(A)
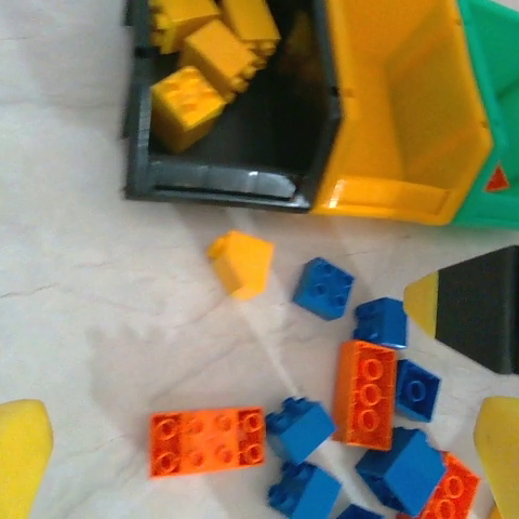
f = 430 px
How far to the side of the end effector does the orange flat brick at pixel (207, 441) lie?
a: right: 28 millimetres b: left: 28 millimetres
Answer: b
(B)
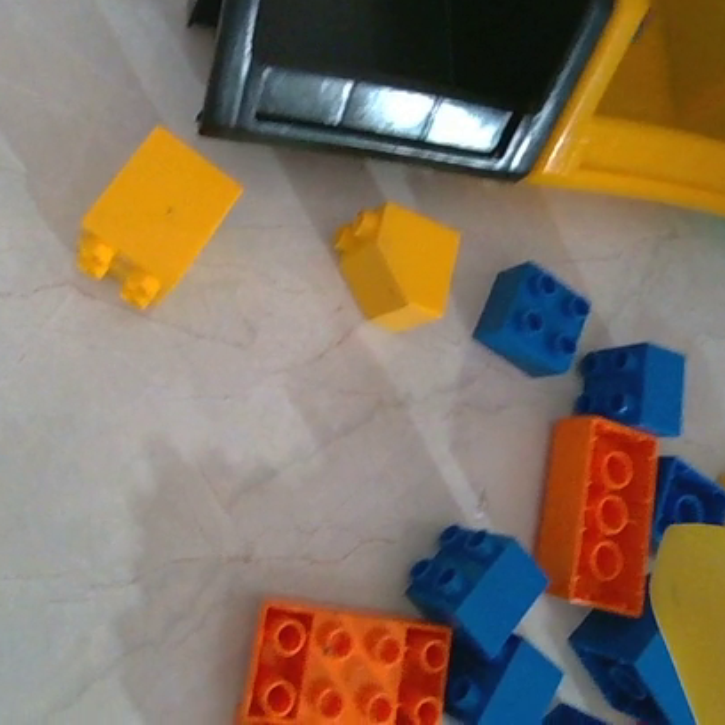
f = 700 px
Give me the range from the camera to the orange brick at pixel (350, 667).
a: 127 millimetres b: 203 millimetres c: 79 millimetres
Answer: b
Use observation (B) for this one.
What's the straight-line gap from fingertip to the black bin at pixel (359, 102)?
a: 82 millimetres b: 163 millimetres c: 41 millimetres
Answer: b
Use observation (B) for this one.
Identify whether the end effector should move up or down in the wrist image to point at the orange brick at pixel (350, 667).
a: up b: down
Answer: b
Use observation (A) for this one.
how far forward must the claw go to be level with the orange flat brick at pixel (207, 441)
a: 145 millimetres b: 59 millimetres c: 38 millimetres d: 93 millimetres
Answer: d
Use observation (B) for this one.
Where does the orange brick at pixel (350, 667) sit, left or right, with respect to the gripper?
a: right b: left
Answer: a
